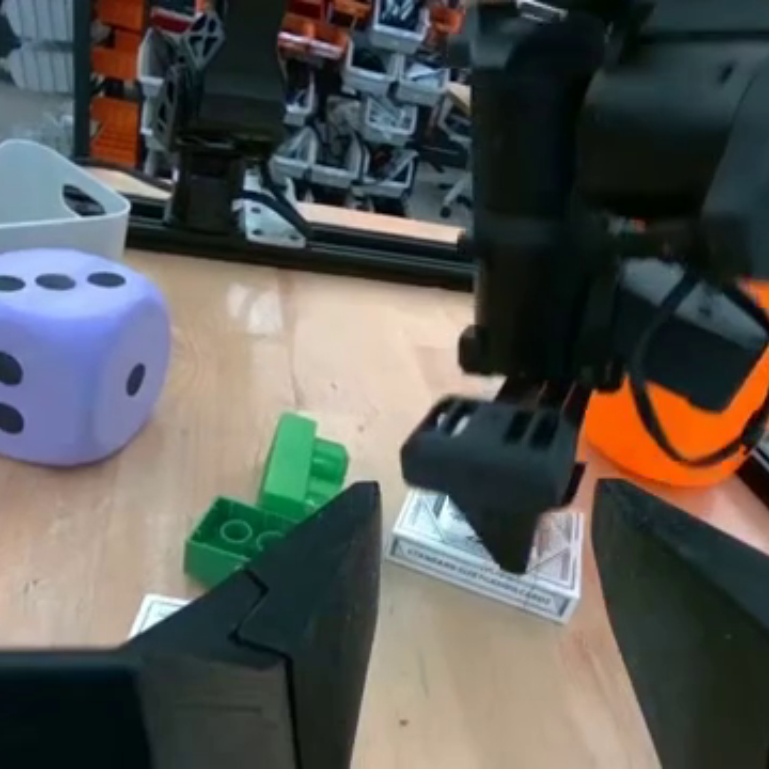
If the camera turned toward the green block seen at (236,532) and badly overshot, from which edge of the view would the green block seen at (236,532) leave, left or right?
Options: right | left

right

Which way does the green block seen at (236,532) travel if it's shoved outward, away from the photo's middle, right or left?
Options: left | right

left

